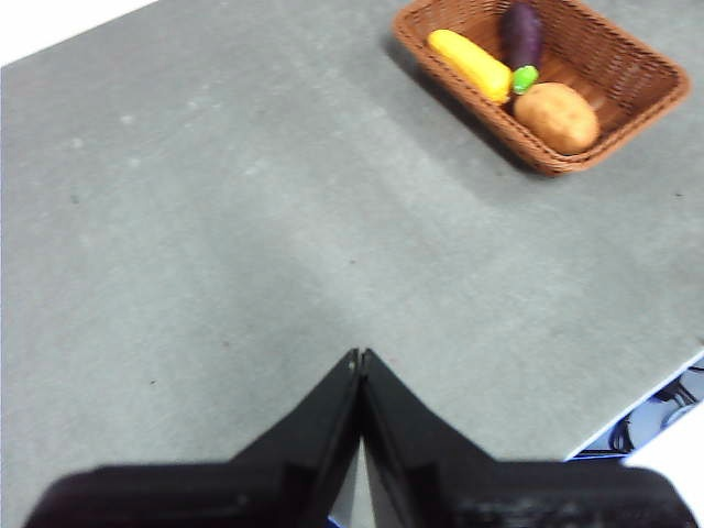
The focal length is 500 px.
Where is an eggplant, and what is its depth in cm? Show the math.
Position in the image: (521, 26)
Opposite edges: (504, 47), (541, 47)
Size in pixels = 541 - 504 = 37 px
True size ≈ 4.2 cm
Depth = focal length · true size / size in pixels = 500 · 4.2 / 37 = 56.8 cm
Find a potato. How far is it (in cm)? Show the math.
Position in the image: (551, 109)
Opposite edges: (528, 90), (592, 143)
Size in pixels = √((592 - 528)² + (143 - 90)²) = 83 px
True size ≈ 9.0 cm
Depth = focal length · true size / size in pixels = 500 · 9.0 / 83 = 54.2 cm
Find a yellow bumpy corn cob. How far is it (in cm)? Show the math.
Position in the image: (490, 76)
Opposite edges: (462, 74), (483, 49)
Size in pixels = √((483 - 462)² + (74 - 49)²) = 33 px
True size ≈ 3.9 cm
Depth = focal length · true size / size in pixels = 500 · 3.9 / 33 = 59.1 cm
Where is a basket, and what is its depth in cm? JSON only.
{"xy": [629, 83], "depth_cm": 55.9}
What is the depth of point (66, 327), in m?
0.501
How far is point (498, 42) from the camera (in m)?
0.635
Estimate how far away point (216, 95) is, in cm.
63.3
